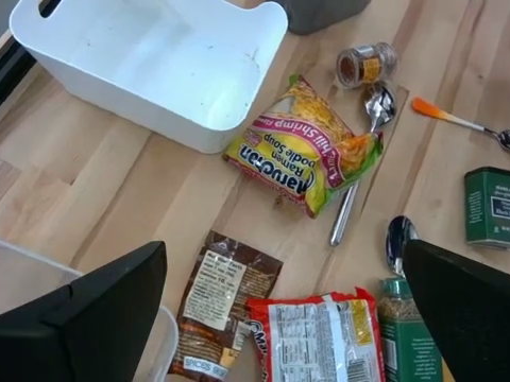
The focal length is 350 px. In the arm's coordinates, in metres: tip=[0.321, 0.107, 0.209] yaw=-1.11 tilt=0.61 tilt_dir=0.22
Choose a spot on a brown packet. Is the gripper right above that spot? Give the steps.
Brown packet: at (234, 276)
Where the gripper would land: (227, 269)
Error right in the image ≈ 0.007 m
Error up in the image ≈ -0.006 m
Image right, in the arm's axes = (cos(yaw), sin(yaw)) = (cos(-1.11), sin(-1.11)) = (0.445, -0.896)
Image up, in the arm's axes = (-sin(yaw), cos(yaw)) = (0.896, 0.445)
Move = error right × image right + error up × image up = 0.007 × (0.445, -0.896) + (-0.006) × (0.896, 0.445) = (-0.002, -0.009) m
Goal = tip + move = (0.321, 0.107) + (-0.002, -0.009) = (0.319, 0.098) m
Length of the move = √((-0.002)² + (-0.009)²) = 0.009 m
Lined up (within 0.02 m)? 0.009 < 0.02, so yes
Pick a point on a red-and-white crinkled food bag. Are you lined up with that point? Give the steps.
Red-and-white crinkled food bag: at (313, 332)
Where the gripper would land: (227, 269)
Error right in the image ≈ 0.074 m
Error up in the image ≈ -0.053 m
Image right, in the arm's axes = (cos(yaw), sin(yaw)) = (cos(-1.11), sin(-1.11)) = (0.445, -0.896)
Image up, in the arm's axes = (-sin(yaw), cos(yaw)) = (0.896, 0.445)
Move = error right × image right + error up × image up = 0.074 × (0.445, -0.896) + (-0.053) × (0.896, 0.445) = (-0.015, -0.090) m
Goal = tip + move = (0.321, 0.107) + (-0.015, -0.090) = (0.306, 0.017) m
Length of the move = √((-0.015)² + (-0.090)²) = 0.091 m
Lined up (within 0.02 m)? 0.091 ≥ 0.02, so no
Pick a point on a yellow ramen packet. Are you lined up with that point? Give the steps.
Yellow ramen packet: at (298, 150)
Where the gripper would land: (227, 269)
Error right in the image ≈ 0.056 m
Error up in the image ≈ 0.101 m
Image right, in the arm's axes = (cos(yaw), sin(yaw)) = (cos(-1.11), sin(-1.11)) = (0.445, -0.896)
Image up, in the arm's axes = (-sin(yaw), cos(yaw)) = (0.896, 0.445)
Move = error right × image right + error up × image up = 0.056 × (0.445, -0.896) + 0.101 × (0.896, 0.445) = (0.115, -0.005) m
Goal = tip + move = (0.321, 0.107) + (0.115, -0.005) = (0.436, 0.102) m
Length of the move = √(0.115² + (-0.005)²) = 0.115 m
Lined up (within 0.02 m)? 0.115 ≥ 0.02, so no
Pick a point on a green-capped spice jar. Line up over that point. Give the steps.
Green-capped spice jar: at (413, 364)
Where the gripper would land: (227, 269)
Error right in the image ≈ 0.159 m
Error up in the image ≈ -0.080 m
Image right, in the arm's axes = (cos(yaw), sin(yaw)) = (cos(-1.11), sin(-1.11)) = (0.445, -0.896)
Image up, in the arm's axes = (-sin(yaw), cos(yaw)) = (0.896, 0.445)
Move = error right × image right + error up × image up = 0.159 × (0.445, -0.896) + (-0.080) × (0.896, 0.445) = (-0.001, -0.178) m
Goal = tip + move = (0.321, 0.107) + (-0.001, -0.178) = (0.320, -0.071) m
Length of the move = √((-0.001)² + (-0.178)²) = 0.178 m
Lined up before the move (within 0.02 m)? 0.178 ≥ 0.02, so no
